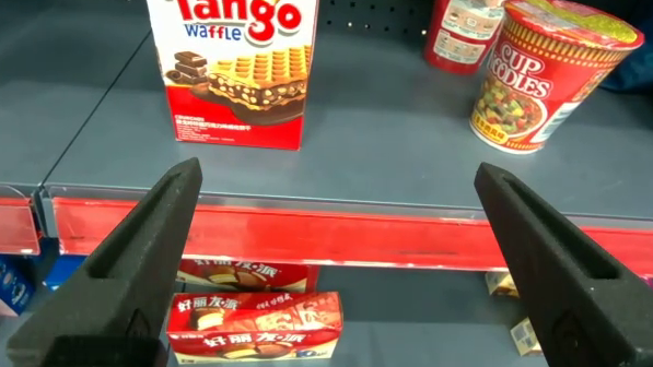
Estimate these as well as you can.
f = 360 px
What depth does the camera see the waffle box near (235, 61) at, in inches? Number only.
9.6
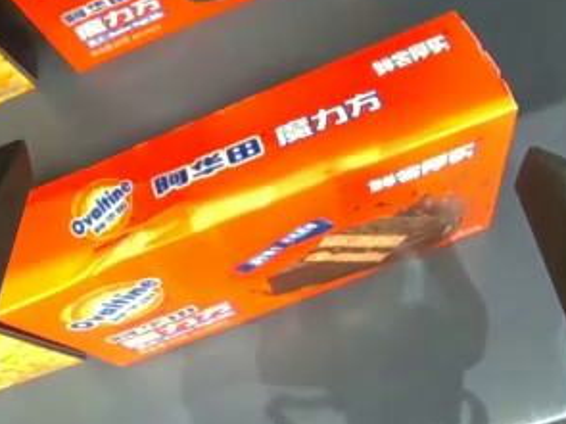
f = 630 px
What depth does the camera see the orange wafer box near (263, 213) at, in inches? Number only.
7.8
